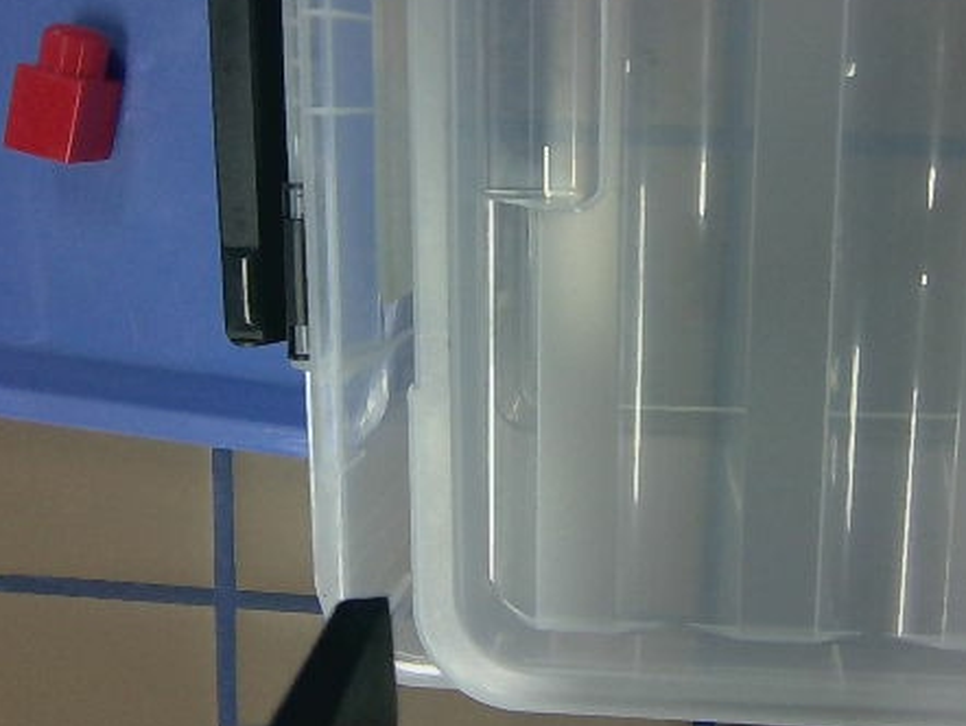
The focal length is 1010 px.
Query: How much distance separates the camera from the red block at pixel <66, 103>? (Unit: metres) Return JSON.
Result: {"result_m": 0.436}
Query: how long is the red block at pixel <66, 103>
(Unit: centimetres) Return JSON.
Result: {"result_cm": 5.8}
